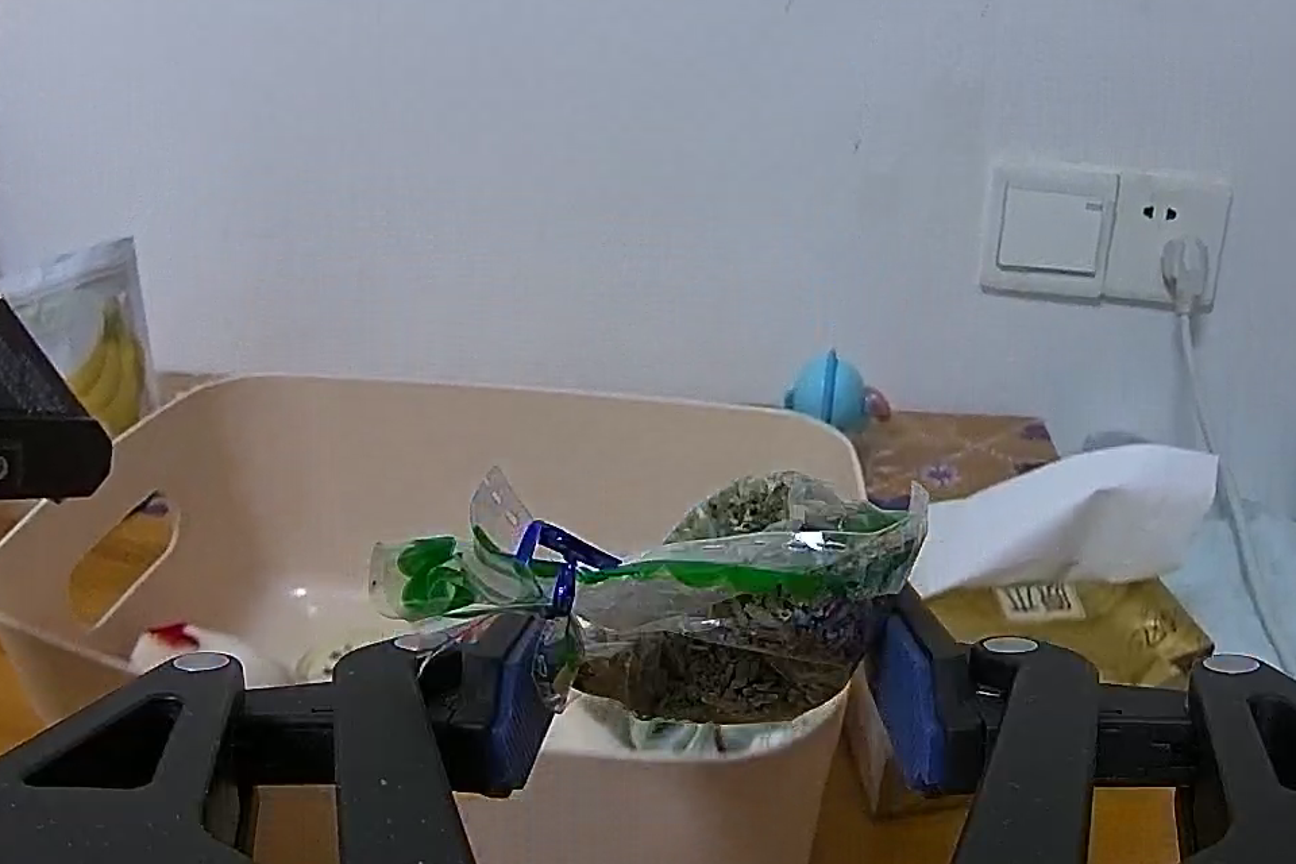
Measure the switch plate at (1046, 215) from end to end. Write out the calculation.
Physical size ≈ 8.5 cm
Opposite edges: (1043, 295), (1054, 165)
Size in the image = √((1054 − 1043)² + (295 − 165)²) = 130 px
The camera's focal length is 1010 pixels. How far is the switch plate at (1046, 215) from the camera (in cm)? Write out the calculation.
Depth = focal length × physical size / size in the image = 1010 × 8.5 / 130 = 66.0 cm
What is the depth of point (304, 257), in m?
0.664
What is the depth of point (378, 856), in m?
0.061
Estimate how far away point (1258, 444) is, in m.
0.678
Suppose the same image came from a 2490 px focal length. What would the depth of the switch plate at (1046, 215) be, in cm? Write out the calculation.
Depth = focal length × physical size / size in the image = 2490 × 8.5 / 130 = 162.8 cm
